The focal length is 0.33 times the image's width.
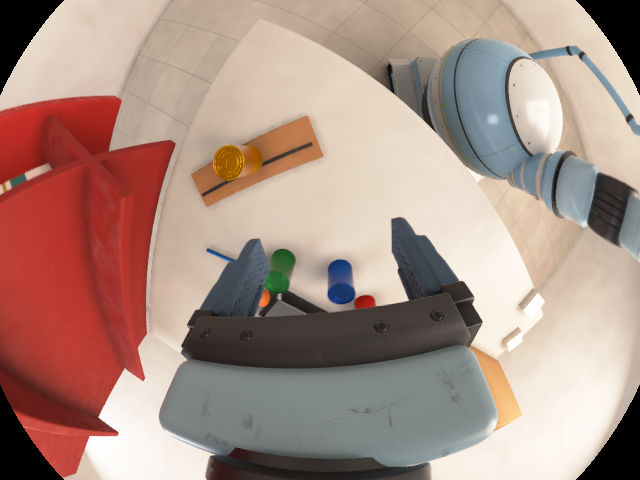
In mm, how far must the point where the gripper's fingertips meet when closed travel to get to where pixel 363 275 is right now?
404

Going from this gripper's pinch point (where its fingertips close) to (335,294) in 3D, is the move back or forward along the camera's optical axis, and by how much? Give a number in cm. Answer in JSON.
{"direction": "forward", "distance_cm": 29.5}

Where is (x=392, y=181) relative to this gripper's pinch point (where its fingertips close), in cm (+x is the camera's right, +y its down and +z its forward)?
(14.9, -12.8, 26.6)

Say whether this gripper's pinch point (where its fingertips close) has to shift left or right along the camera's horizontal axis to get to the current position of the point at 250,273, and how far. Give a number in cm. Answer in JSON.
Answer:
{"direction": "left", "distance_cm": 4.9}

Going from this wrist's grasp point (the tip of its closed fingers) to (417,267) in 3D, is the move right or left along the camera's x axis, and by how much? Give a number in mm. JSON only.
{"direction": "right", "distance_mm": 41}

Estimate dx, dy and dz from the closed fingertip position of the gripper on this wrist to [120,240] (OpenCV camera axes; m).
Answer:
(-0.313, -0.003, 0.070)

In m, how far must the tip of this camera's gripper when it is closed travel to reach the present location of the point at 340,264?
0.347

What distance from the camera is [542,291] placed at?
1.418 m

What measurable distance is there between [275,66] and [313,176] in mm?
252

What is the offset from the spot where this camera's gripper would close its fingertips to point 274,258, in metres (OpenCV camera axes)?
(-0.108, 0.038, 0.318)

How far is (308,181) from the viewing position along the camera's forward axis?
42.9 cm

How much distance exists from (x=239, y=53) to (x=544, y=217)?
232.0 centimetres

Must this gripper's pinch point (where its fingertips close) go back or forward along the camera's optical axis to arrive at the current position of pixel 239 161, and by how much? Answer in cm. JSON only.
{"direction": "forward", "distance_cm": 16.3}

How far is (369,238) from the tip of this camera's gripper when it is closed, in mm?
349

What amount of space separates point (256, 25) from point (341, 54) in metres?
0.786

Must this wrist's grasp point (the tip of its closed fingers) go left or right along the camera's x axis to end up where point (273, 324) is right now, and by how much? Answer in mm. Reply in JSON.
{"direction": "left", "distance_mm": 20}

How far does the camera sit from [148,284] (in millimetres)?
1626

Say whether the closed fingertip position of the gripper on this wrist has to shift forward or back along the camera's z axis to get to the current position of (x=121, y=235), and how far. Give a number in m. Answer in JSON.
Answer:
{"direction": "forward", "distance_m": 0.067}

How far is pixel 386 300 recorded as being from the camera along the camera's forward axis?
0.572 metres

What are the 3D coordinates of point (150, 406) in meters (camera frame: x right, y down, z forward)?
(-1.594, 1.566, 1.074)
